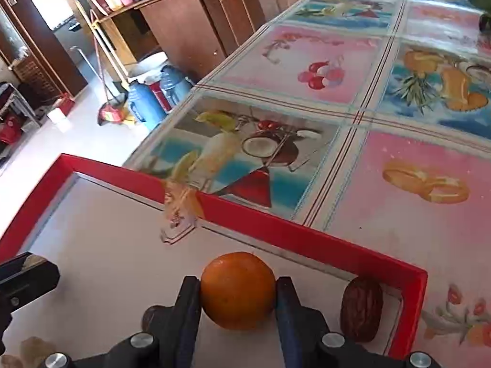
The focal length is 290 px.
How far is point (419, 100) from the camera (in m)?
0.175
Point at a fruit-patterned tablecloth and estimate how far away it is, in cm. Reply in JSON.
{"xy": [432, 182], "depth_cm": 13.8}
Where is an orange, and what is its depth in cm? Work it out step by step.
Position in the image: (239, 295)
Edge pixels: (238, 251), (238, 330)
Span in pixels = 330 - 251 = 79 px
Physical span: about 3.1 cm
Distance from the camera = focal length * physical span / span in pixels = 290 * 3.1 / 79 = 11.4 cm
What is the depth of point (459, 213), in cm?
12.3
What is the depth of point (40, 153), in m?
2.292
